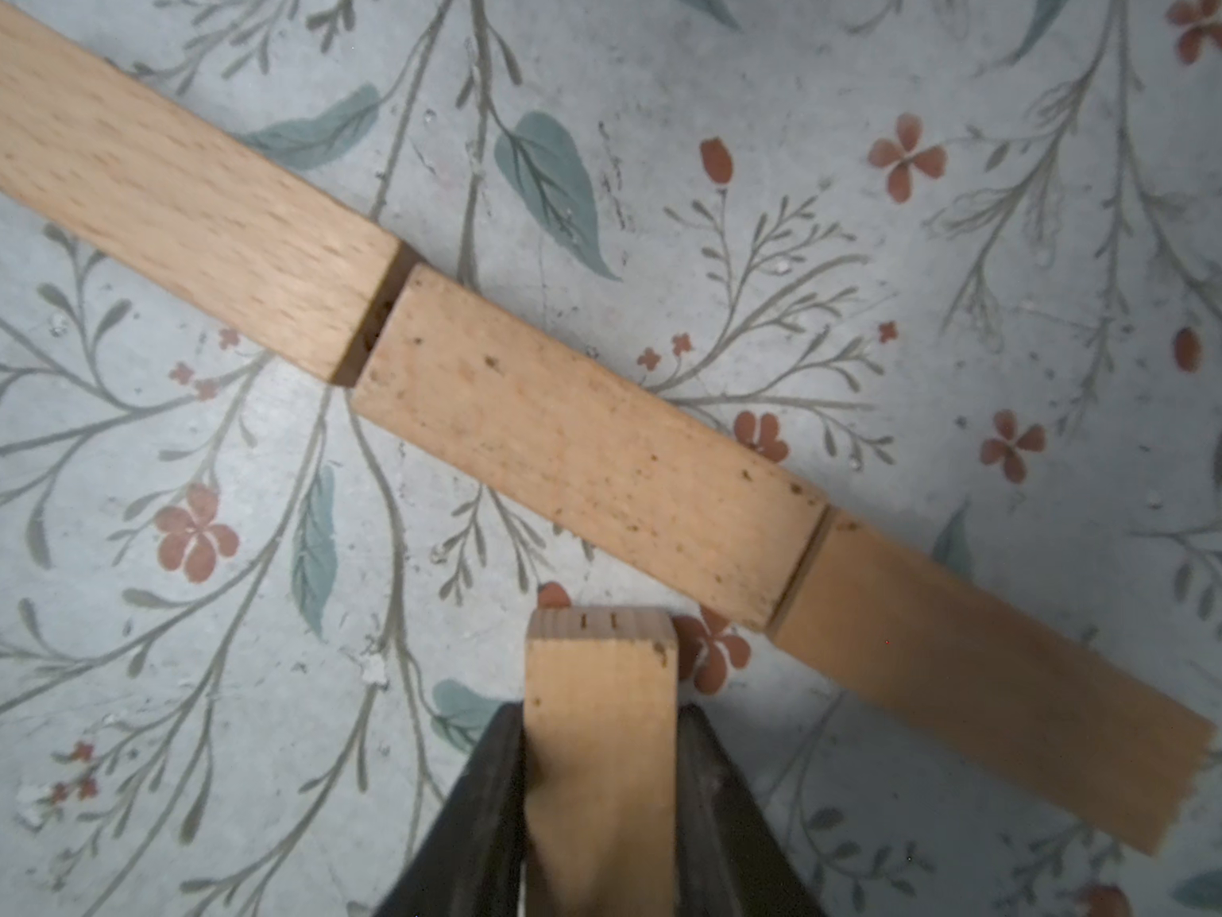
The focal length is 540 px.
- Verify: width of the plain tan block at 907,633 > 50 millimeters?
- no
